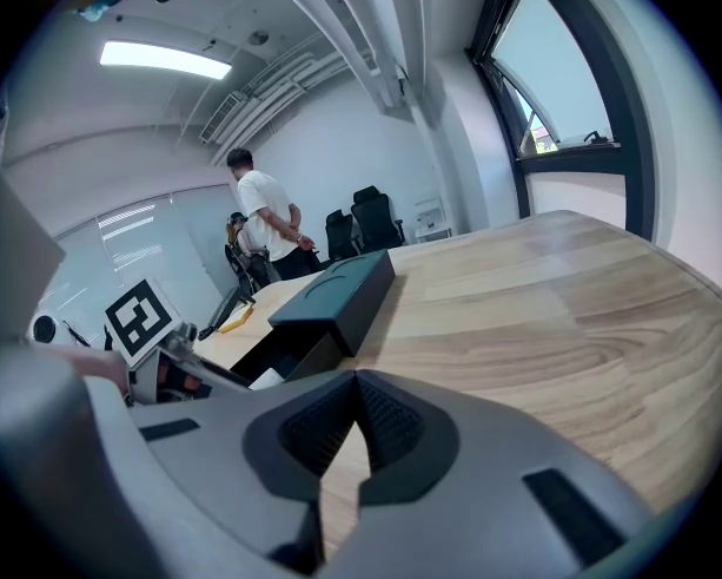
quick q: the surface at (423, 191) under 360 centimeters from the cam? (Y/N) Y
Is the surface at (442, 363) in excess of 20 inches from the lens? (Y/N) N
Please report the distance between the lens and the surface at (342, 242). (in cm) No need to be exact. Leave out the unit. 237
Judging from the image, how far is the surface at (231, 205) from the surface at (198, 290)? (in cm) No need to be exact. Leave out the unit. 154
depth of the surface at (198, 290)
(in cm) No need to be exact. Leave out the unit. 201
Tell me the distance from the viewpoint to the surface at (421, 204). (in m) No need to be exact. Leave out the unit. 2.08
